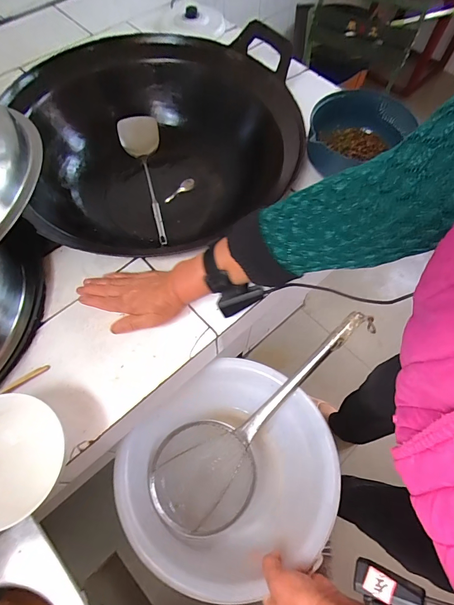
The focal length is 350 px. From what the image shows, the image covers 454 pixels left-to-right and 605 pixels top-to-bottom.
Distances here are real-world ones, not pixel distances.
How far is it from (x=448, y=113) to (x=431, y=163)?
32mm

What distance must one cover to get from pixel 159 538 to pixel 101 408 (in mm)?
205

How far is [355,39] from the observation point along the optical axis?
1404mm

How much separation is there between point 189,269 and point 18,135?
391 millimetres

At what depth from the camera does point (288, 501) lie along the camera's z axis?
0.580m

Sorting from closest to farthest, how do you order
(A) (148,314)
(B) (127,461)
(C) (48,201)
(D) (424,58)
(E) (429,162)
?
(E) (429,162)
(A) (148,314)
(B) (127,461)
(C) (48,201)
(D) (424,58)

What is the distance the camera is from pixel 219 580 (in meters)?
0.446

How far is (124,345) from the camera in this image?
512 mm

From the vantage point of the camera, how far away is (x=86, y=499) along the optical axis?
1033 millimetres

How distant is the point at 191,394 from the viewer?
623 millimetres

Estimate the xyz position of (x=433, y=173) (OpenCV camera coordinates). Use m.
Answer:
(0.142, -0.089, 0.244)

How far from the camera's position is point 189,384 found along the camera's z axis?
0.614m

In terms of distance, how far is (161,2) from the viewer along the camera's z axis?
90.2 centimetres

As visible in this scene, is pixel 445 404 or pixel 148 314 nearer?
pixel 445 404

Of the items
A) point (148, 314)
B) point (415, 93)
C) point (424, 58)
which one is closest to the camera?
point (148, 314)

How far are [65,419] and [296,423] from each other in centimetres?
37.2

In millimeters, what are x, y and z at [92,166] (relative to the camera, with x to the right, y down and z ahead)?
(-316, -317, 816)

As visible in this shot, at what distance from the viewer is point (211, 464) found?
59.9 centimetres

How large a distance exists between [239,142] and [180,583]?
85.1cm

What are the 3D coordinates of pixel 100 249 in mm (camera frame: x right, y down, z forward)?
(-211, -88, 575)

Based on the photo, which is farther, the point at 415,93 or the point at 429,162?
the point at 415,93

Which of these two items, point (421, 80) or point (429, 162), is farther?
point (421, 80)

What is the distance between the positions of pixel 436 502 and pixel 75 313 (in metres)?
0.495
